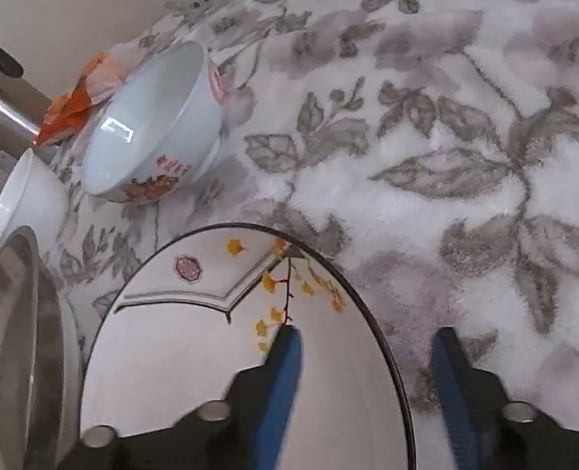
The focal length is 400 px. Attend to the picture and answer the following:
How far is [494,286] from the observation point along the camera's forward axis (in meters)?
0.124

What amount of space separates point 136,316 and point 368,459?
14.0cm

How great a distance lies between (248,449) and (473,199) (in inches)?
4.67

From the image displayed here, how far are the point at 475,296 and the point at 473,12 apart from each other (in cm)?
15.8

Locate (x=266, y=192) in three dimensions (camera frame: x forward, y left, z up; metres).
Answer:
(0.205, 0.012, 0.022)

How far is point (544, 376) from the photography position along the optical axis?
4.03 inches

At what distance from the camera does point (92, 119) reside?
437mm

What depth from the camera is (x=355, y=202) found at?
17.1cm

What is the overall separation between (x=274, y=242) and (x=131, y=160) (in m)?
0.164

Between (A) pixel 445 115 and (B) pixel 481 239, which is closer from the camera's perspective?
(B) pixel 481 239

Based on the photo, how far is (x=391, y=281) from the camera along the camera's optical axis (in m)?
0.147

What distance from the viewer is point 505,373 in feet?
0.362

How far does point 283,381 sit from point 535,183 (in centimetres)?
11.3

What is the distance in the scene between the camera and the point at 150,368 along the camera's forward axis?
0.197 metres

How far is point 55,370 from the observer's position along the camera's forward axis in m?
0.194

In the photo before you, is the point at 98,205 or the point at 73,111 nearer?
the point at 98,205

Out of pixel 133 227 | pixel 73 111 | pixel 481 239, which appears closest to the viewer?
pixel 481 239

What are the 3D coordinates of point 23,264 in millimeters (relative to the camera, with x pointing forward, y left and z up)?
(274, 220, -24)

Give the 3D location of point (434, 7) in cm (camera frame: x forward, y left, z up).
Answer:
(19.7, -8.0, 13.5)

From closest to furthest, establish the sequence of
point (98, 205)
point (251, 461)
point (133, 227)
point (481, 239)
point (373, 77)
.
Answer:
1. point (251, 461)
2. point (481, 239)
3. point (373, 77)
4. point (133, 227)
5. point (98, 205)

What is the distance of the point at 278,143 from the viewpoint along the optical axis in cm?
21.7

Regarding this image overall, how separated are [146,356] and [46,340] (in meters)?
0.062

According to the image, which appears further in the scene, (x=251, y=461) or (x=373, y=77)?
(x=373, y=77)
